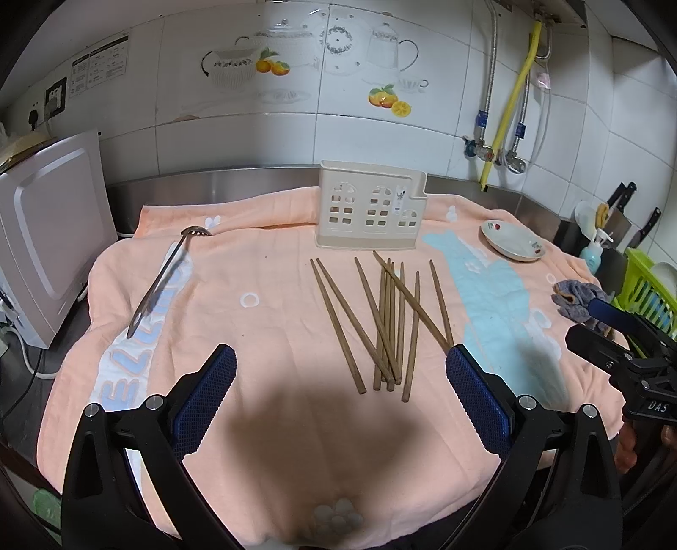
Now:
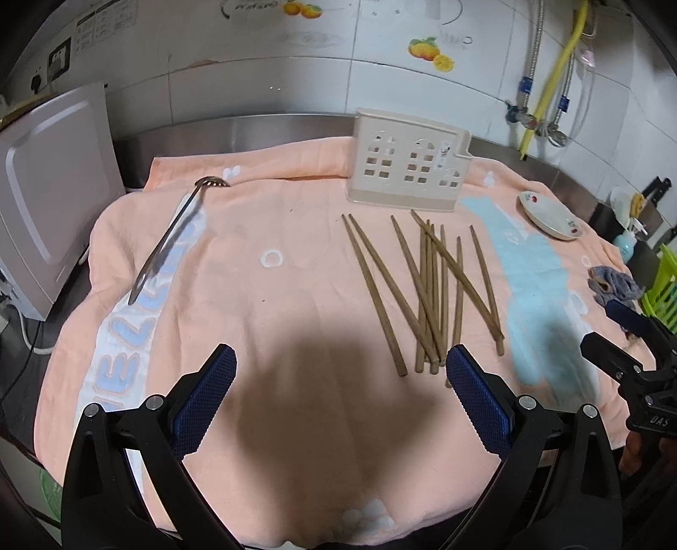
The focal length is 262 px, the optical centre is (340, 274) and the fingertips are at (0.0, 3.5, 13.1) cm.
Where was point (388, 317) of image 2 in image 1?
[349, 346]
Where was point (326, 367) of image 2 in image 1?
[299, 390]
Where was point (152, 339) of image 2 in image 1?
[150, 367]
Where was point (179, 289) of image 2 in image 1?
[171, 325]
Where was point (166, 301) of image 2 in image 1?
[160, 336]
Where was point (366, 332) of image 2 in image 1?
[333, 360]
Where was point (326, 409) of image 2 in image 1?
[299, 422]
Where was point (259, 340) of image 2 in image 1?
[241, 369]
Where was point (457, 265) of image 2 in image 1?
[413, 298]
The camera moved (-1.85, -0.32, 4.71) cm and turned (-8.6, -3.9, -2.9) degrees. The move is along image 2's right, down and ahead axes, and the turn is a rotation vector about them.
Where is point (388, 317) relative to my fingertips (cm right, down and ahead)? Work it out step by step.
Same point in image 1: (349, 346)
Lens distortion: small
Without the rotation = (349, 346) rotated by (8.6, 3.9, 2.9) degrees = (364, 306)
Shift in x = 364 - 388 = -24 px
Pixels from centre = 364 - 340 = 24 px
Depth = (focal length * move right - pixels from centre * move ahead) / shift = (262 * (-1.85) - 24 * 4.71) / (-24) = (-484.7 - 113.04) / (-24) = -597.74 / (-24) = 24.9 cm
Right of the camera = (x - centre x) * depth / focal length = (388 - 340) * 24.9 / 262 = 4.6 cm
Down from the camera = (y - centre y) * depth / focal length = (317 - 274) * 24.9 / 262 = 4.1 cm
Offset = (right, down, depth) - fingertips = (4.6, 4.1, 24.9) - (0.0, 3.5, 13.1) = (4.6, 0.6, 11.8) cm
Would closing now pinch that exact spot? no
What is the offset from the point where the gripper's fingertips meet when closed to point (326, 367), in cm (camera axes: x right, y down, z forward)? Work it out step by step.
Same point in image 1: (299, 390)
Lens distortion: too large to triangulate
Depth: about 20.6 cm
Right of the camera: about -1.1 cm
Down from the camera: about 7.7 cm
Offset = (right, down, depth) - fingertips = (-1.1, 7.7, 20.6) - (0.0, 3.5, 13.1) = (-1.1, 4.2, 7.5) cm
Would closing now pinch that exact spot? no
